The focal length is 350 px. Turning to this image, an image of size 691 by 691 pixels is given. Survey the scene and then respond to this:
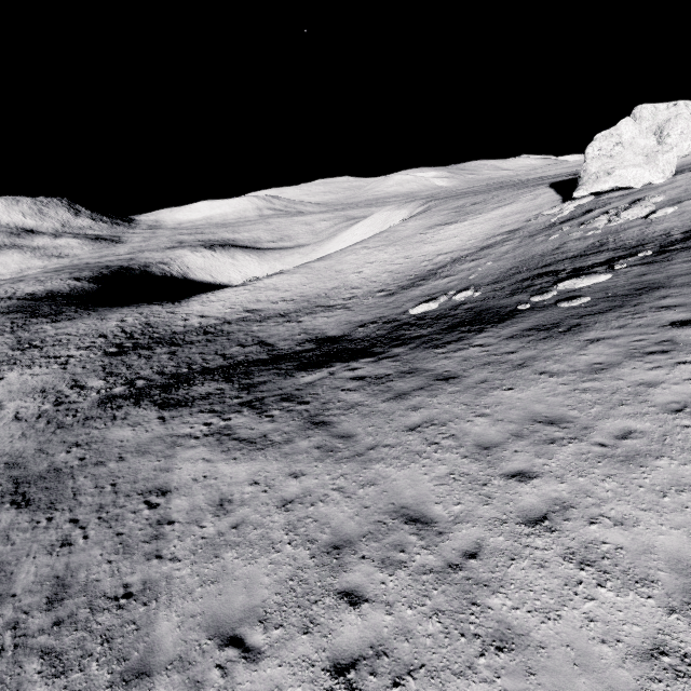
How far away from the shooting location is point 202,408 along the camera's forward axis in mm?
17500

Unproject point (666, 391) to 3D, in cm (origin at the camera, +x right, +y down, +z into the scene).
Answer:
(747, 107, 803)

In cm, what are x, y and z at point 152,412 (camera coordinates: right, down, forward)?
(-1029, 360, 1845)

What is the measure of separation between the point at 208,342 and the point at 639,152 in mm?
42115

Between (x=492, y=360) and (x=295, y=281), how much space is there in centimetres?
3970

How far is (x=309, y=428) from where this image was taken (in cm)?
1243

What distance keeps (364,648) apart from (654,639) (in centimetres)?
407

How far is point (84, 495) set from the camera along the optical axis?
12.6 metres

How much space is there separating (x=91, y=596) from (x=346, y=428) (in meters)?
7.71

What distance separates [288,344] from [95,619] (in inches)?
745

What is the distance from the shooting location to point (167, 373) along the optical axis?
82.1 feet

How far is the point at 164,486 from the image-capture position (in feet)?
38.9

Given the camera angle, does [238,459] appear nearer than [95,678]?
No

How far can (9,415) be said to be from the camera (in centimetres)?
2250

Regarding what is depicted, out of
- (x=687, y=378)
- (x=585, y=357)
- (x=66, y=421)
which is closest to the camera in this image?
(x=687, y=378)

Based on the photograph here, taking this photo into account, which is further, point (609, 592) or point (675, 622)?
point (609, 592)

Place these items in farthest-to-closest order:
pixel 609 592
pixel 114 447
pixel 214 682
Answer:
pixel 114 447
pixel 214 682
pixel 609 592

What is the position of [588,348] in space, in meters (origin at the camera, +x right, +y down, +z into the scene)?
(7.49, 0.08, 10.63)

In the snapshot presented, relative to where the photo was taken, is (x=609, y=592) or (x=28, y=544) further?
(x=28, y=544)

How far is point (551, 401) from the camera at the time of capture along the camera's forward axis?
9156mm

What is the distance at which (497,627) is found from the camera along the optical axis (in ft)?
17.3

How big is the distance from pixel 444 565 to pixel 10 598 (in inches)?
438

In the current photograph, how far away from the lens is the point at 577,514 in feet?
20.7
